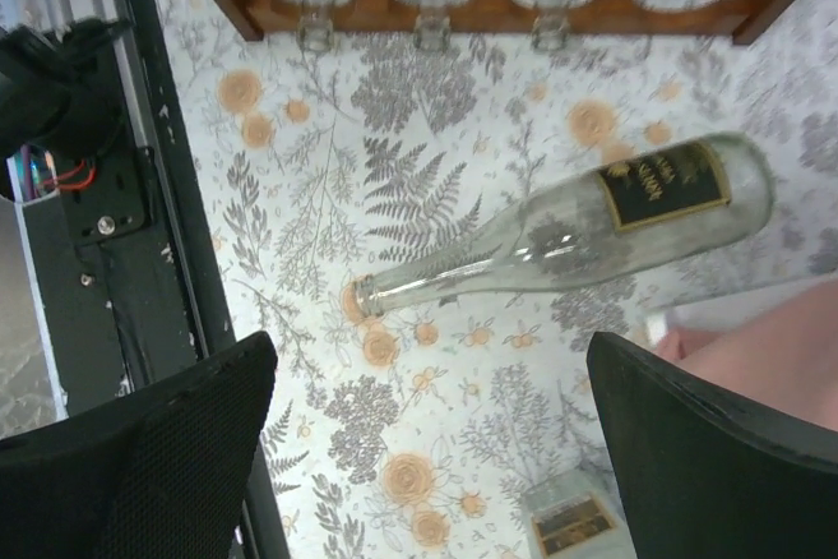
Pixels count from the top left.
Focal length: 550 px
To move the wine bottle at (666,204) closer to the middle of the picture, which way would it have to go, right or left?
left
If this picture were projected onto a translucent screen, which side would the rack at (736,18) be on for someone watching from behind it: left or right?
left
